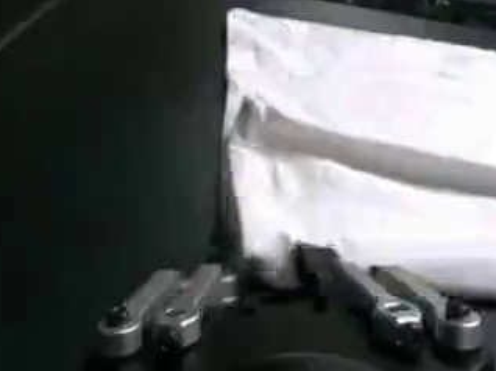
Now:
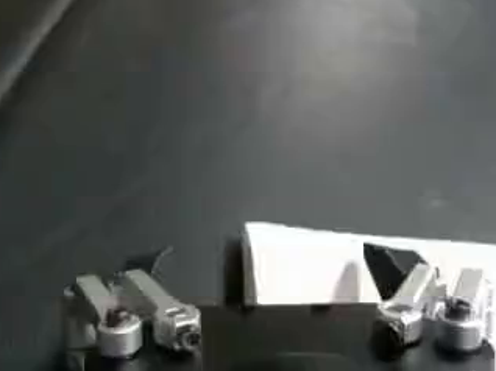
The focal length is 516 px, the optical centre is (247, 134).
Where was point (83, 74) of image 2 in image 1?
[34, 73]
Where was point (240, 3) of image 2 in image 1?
[192, 27]
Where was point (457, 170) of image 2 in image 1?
hidden
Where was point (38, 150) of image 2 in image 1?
out of view
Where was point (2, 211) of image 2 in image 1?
out of view
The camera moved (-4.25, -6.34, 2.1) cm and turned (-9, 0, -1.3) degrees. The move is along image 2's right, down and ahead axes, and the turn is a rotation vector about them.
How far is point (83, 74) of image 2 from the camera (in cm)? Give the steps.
Same point in image 1: (34, 73)
Lens distortion: small
Corrected for the turn = (34, 73) rotated by (9, 0, 1.3) degrees = (29, -17)
Parallax in y = -17 − 74 = -91 px
Pixels from centre = -17 − 134 = -151 px
Depth = (focal length × move down − pixels from centre × move ahead) / parallax = (516 × (-6.34) − (-151) × 2.1) / (-91) = (-3271.44 − (-317.1)) / (-91) = -2954.34 / (-91) = 32.5 cm
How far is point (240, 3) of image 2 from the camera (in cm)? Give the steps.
Same point in image 1: (192, 27)
Lens distortion: small
Corrected for the turn = (192, 27) rotated by (9, 0, 1.3) degrees = (193, -62)
Parallax in y = -62 − 3 = -65 px
Pixels from centre = -62 − 134 = -196 px
Depth = (focal length × move down − pixels from centre × move ahead) / parallax = (516 × (-6.34) − (-196) × 2.1) / (-65) = (-3271.44 − (-411.6)) / (-65) = -2859.84 / (-65) = 44.0 cm
